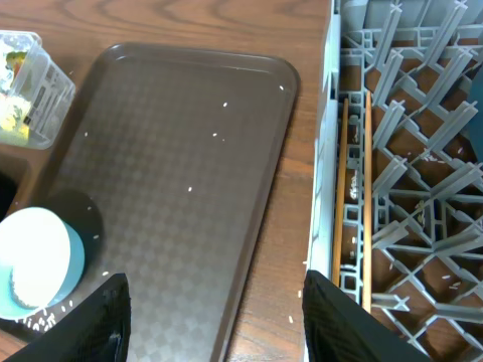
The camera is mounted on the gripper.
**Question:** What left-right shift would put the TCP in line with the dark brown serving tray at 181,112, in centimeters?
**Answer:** Left 5.0 cm

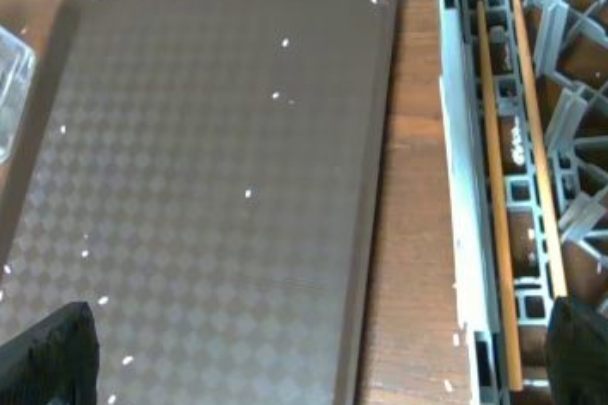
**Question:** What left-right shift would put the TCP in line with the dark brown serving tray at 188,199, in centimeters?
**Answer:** Left 10.0 cm

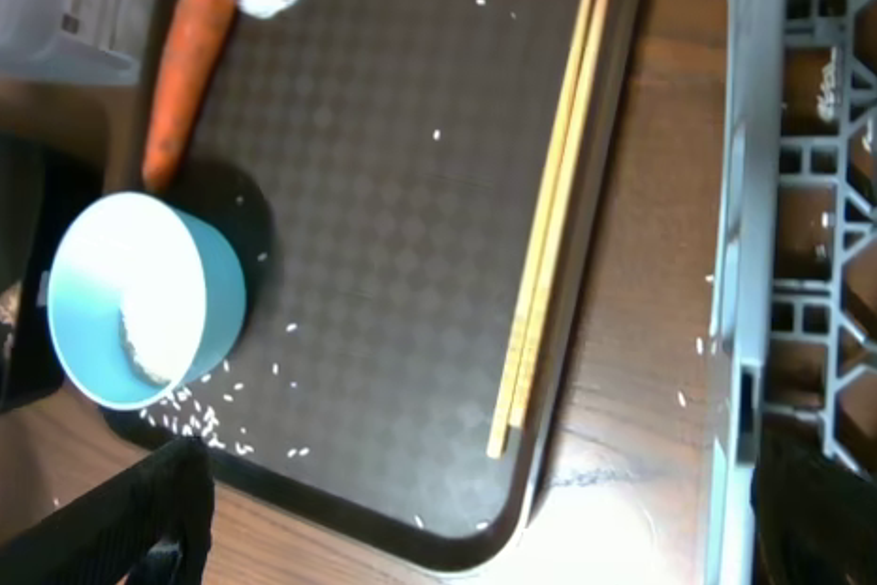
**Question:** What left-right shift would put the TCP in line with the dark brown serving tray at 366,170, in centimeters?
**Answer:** Left 6.9 cm

